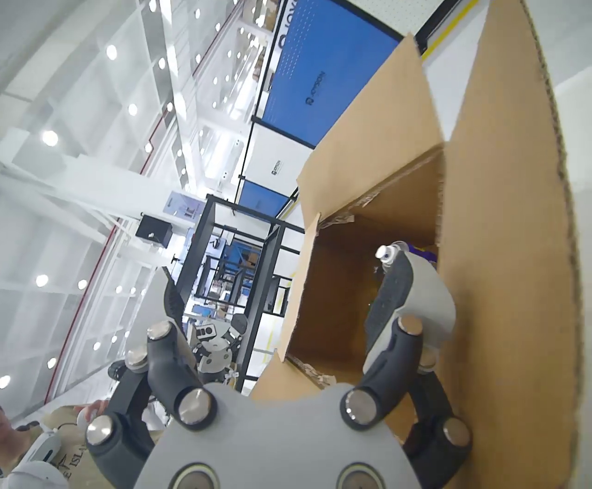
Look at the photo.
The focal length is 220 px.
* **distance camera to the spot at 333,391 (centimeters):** 6.4
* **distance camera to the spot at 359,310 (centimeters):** 46.6
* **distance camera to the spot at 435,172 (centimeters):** 20.4
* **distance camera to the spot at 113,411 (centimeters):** 7.0
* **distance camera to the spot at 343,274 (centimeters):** 46.8
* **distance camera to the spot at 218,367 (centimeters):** 46.3
